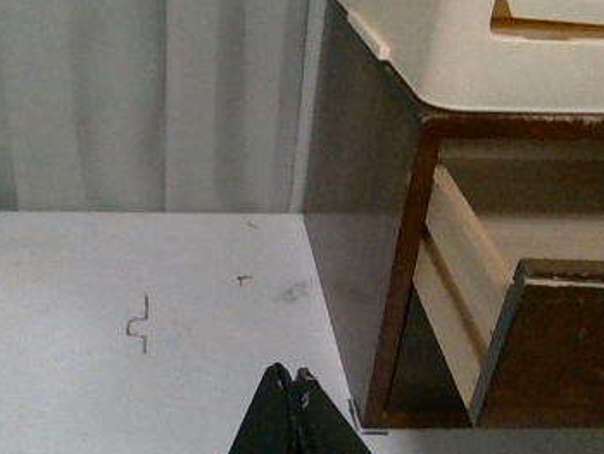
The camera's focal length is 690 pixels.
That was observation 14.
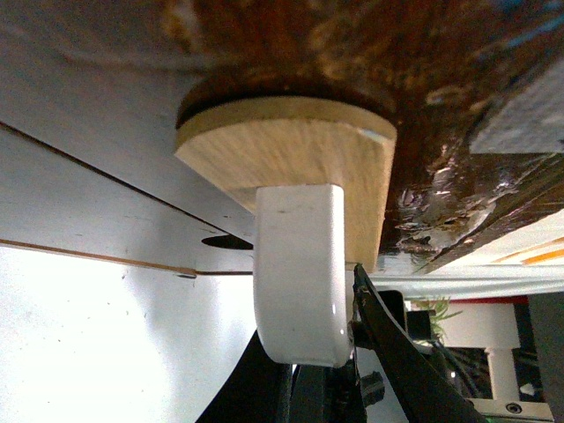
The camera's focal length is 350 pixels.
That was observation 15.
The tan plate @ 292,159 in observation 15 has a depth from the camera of 5.2 cm.
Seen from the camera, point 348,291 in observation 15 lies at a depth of 9.4 cm.
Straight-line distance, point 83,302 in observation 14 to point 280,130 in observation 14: 23.7 cm.
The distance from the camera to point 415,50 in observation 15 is 3.5 cm.
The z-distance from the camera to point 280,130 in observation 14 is 63.7 cm.
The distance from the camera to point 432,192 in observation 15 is 7.6 cm.
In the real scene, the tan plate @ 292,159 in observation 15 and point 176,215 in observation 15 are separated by 6.2 cm, point to point.
